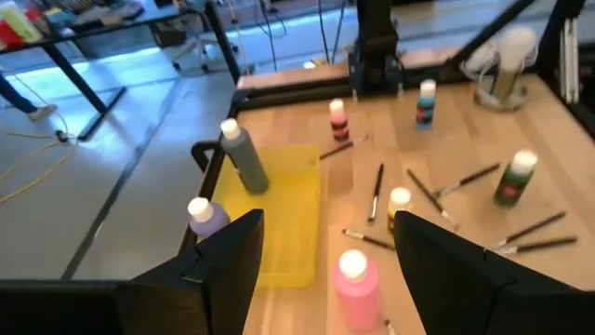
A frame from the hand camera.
Plotting raw top-origin pixel (x, y) centers on a standard y-up chart, which point sits nearer the chart's top, the grey bottle at (236, 140) or the purple bottle at (209, 220)?
the purple bottle
Measuring distance in pixels from the image's bottom edge, which of the purple bottle at (209, 220) or the grey bottle at (236, 140) is closer?
the purple bottle
